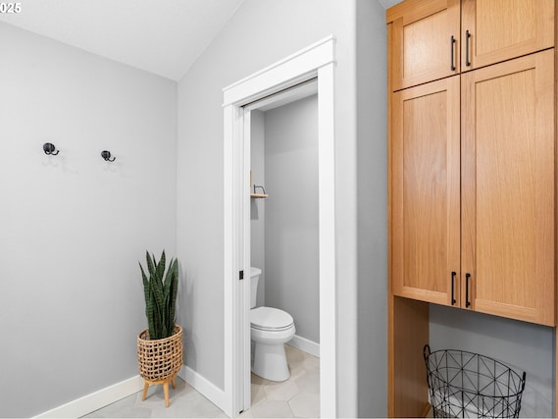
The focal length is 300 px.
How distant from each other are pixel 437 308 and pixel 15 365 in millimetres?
2478

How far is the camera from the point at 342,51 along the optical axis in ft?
4.37

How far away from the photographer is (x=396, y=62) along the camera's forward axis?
1489 millimetres

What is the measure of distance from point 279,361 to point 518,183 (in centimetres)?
195

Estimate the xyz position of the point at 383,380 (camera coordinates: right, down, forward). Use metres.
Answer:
(0.52, 0.85, 1.47)

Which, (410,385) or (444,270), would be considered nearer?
(444,270)

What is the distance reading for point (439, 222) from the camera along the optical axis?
1.36 meters

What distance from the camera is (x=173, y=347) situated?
203cm

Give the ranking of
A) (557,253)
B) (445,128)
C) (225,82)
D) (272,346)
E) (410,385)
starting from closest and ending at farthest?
(557,253), (445,128), (410,385), (225,82), (272,346)

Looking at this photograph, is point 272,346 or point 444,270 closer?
point 444,270

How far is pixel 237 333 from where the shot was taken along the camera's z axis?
190 cm

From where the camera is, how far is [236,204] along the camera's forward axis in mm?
1910

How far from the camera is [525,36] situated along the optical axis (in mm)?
1130

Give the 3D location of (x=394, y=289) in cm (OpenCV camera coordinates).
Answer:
(59, 41, 149)

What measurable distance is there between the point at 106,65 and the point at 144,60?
246mm

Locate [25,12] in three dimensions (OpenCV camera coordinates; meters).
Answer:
(-1.38, -1.08, 1.69)

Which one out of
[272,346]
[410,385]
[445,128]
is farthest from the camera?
[272,346]

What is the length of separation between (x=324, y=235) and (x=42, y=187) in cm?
169

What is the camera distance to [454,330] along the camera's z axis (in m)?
1.76

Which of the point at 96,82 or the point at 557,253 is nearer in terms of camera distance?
the point at 557,253

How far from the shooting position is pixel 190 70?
7.47 ft

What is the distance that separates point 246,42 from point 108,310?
77.7 inches

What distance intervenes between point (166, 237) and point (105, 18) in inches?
57.9
